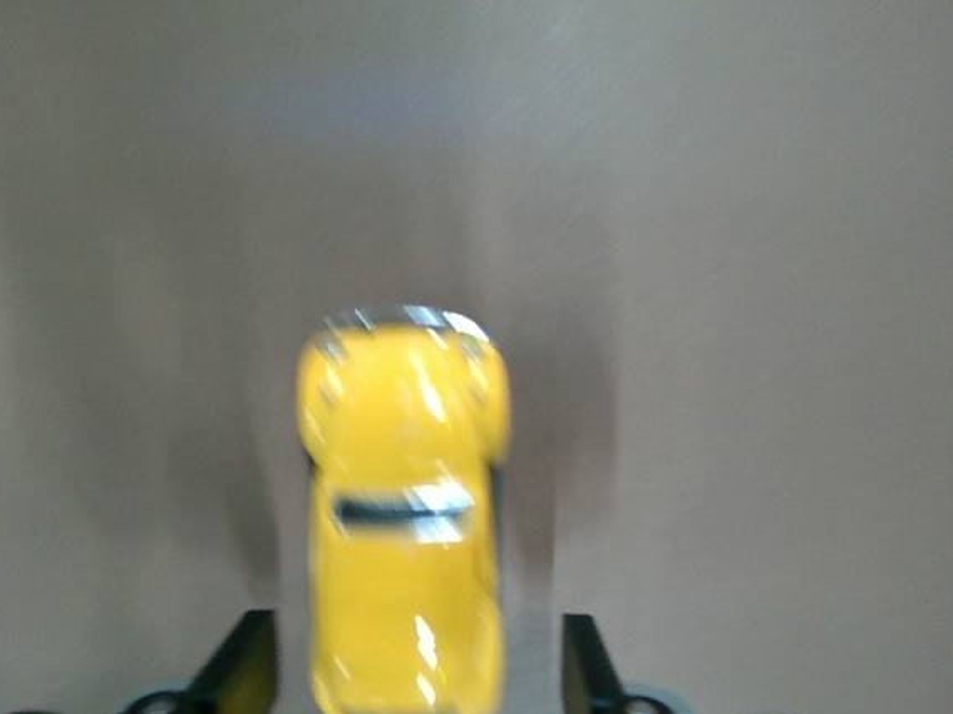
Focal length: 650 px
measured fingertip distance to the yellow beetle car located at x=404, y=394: 0.071 metres.
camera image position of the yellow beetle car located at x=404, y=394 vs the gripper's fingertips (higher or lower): Higher.
